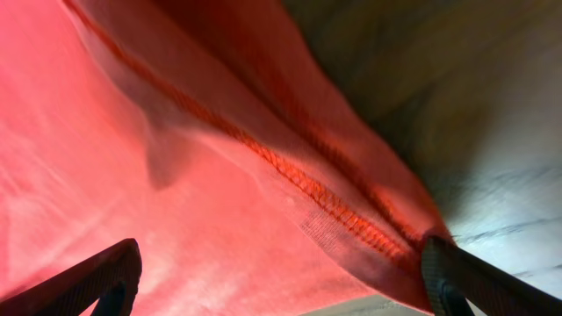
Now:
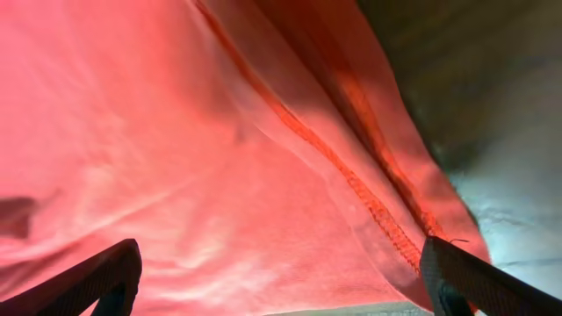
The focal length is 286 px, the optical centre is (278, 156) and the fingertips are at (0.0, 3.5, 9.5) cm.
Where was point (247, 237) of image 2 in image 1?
[192, 250]
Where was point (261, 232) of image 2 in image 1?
[205, 243]
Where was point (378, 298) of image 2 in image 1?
[346, 296]
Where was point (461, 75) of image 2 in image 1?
[376, 26]
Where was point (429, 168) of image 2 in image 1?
[364, 136]
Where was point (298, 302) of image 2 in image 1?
[262, 313]
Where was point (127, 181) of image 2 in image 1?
[56, 209]
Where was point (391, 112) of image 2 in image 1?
[302, 72]
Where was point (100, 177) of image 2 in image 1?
[25, 209]
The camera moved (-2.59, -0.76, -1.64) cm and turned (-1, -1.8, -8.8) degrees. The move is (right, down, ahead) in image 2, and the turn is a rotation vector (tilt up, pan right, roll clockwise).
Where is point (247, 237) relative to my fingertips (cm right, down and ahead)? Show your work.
Same point in image 1: (192, 250)
Lens distortion: small
Corrected for the turn = (192, 250) rotated by (1, 1.8, 8.8) degrees = (189, 230)
Shift in x = 189 - 247 = -58 px
Pixels from centre = 189 - 278 = -89 px
Depth = (focal length × move right - pixels from centre × move ahead) / shift = (286 × (-2.59) - (-89) × (-1.64)) / (-58) = (-740.74 - 145.96) / (-58) = -886.7 / (-58) = 15.3 cm
Right of the camera = (x - centre x) × depth / focal length = (247 - 278) × 15.3 / 286 = -1.7 cm
Down from the camera = (y - centre y) × depth / focal length = (237 - 156) × 15.3 / 286 = 4.3 cm
From the fingertips = (right, down, depth) - fingertips = (-1.7, 4.3, 15.3) - (0.0, 3.5, 9.5) = (-1.7, 0.8, 5.8) cm
Would the fingertips close on that exact spot? no
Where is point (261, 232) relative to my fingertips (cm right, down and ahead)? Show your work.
Same point in image 1: (205, 243)
Lens distortion: small
Corrected for the turn = (205, 243) rotated by (1, 1.8, 8.8) degrees = (203, 226)
Shift in x = 203 - 261 = -58 px
Pixels from centre = 203 - 278 = -75 px
Depth = (focal length × move right - pixels from centre × move ahead) / shift = (286 × (-2.59) - (-75) × (-1.64)) / (-58) = (-740.74 - 123) / (-58) = -863.74 / (-58) = 14.9 cm
Right of the camera = (x - centre x) × depth / focal length = (261 - 278) × 14.9 / 286 = -0.9 cm
Down from the camera = (y - centre y) × depth / focal length = (232 - 156) × 14.9 / 286 = 4.0 cm
From the fingertips = (right, down, depth) - fingertips = (-0.9, 4.0, 14.9) - (0.0, 3.5, 9.5) = (-0.9, 0.5, 5.4) cm
Would the fingertips close on that exact spot? no
